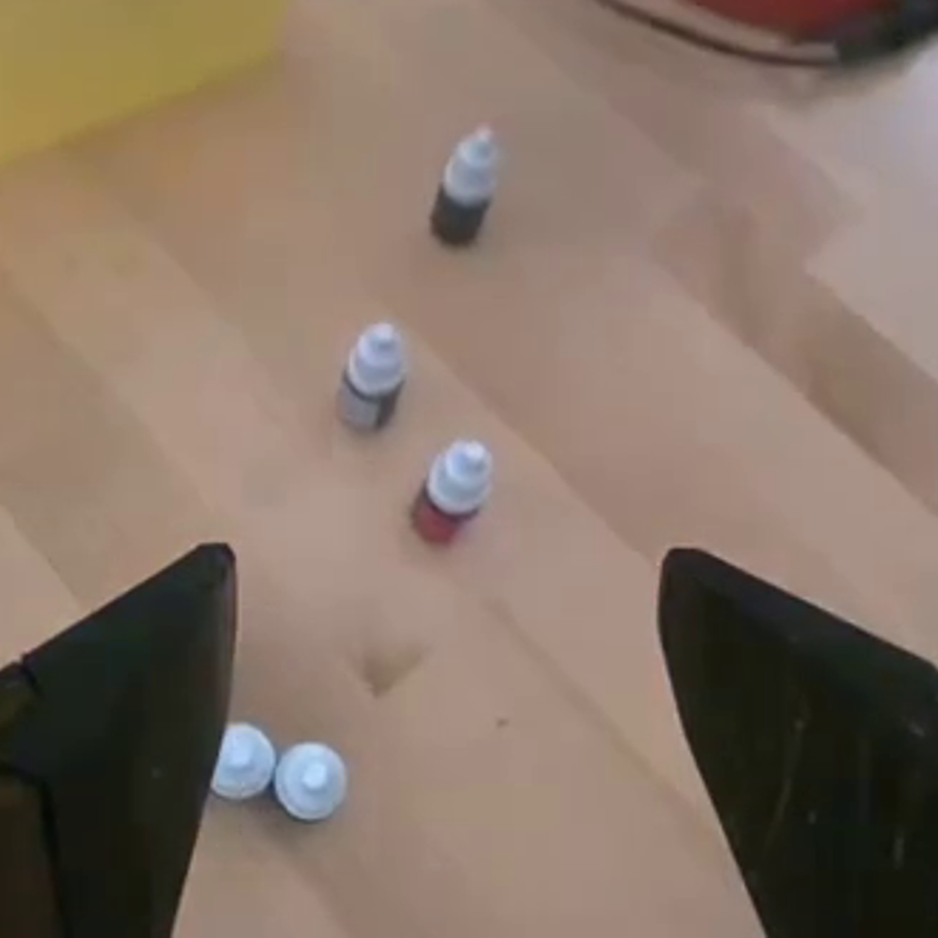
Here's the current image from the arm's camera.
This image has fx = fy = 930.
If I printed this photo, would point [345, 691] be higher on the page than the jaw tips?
no
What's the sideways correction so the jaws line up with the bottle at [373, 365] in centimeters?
left: 1.1 centimeters
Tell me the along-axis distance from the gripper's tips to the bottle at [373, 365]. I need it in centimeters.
roughly 16.5 centimeters
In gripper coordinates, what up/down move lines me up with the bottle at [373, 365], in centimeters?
down: 2.4 centimeters
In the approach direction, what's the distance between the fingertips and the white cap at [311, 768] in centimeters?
roughly 8.1 centimeters
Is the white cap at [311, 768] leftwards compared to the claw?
yes
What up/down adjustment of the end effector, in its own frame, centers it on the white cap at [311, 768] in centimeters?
down: 9.9 centimeters
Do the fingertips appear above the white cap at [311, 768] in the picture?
yes
